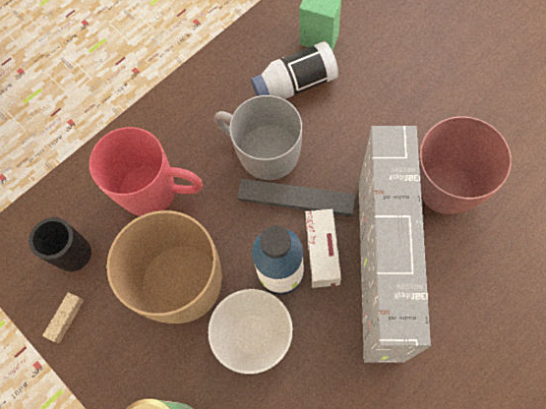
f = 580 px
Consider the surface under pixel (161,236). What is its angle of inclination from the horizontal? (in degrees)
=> approx. 84°
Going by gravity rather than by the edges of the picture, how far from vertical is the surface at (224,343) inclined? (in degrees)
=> approx. 39°
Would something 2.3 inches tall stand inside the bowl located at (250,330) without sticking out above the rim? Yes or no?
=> no
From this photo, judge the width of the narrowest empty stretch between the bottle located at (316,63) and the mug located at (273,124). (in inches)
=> approx. 0.9 inches
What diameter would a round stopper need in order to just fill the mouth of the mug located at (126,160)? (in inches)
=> approx. 3.1 inches
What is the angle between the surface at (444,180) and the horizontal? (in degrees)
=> approx. 0°
